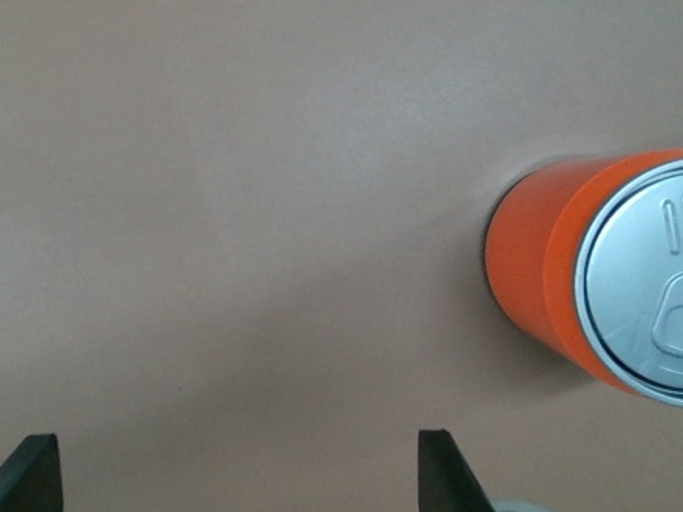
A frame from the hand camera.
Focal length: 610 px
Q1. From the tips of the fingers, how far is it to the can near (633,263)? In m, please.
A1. about 0.339 metres

